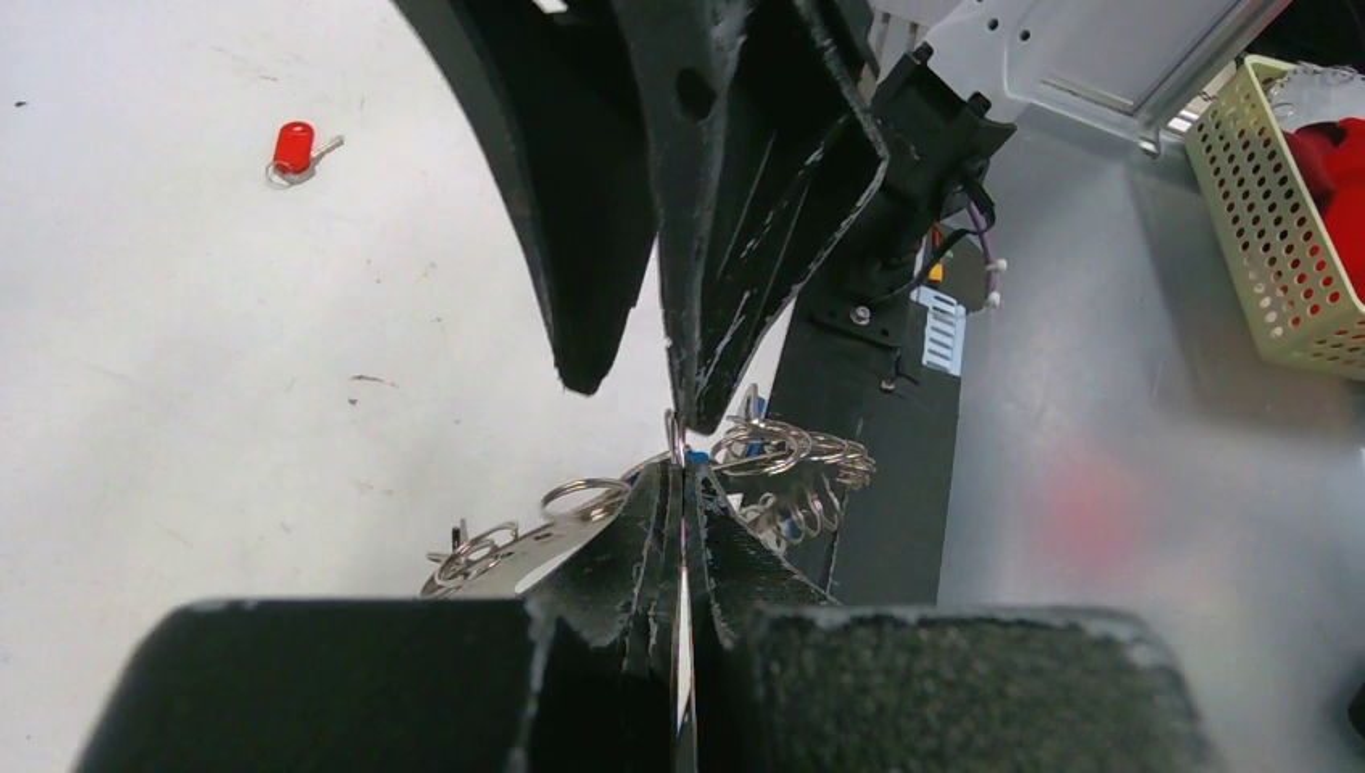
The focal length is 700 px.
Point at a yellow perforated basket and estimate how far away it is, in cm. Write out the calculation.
Location: (1301, 305)
Endpoints: (1221, 244), (1318, 214)
Apparent size = sqrt((1318 - 1221)^2 + (244 - 214)^2) = 102 px
Real size ≈ 7.7 cm
Depth = focal length * real size / apparent size = 700 * 7.7 / 102 = 52.8 cm
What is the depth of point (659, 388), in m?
0.438
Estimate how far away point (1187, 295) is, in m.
0.580
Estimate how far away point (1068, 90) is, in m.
0.676
